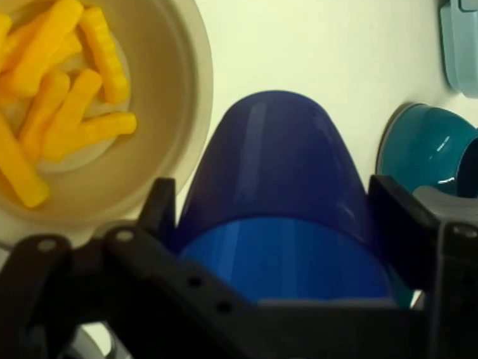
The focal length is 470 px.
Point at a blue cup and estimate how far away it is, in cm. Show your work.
Pixel: (433, 152)
Endpoints: (438, 189), (453, 113)
Apparent size = √((453 − 438)² + (189 − 113)²) = 77 px
Physical size ≈ 7.5 cm
Distance from the camera = focal length × physical size ÷ apparent size = 470 × 7.5 ÷ 77 = 45.8 cm
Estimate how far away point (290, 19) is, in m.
0.35
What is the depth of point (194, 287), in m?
0.09
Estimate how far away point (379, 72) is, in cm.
45.2
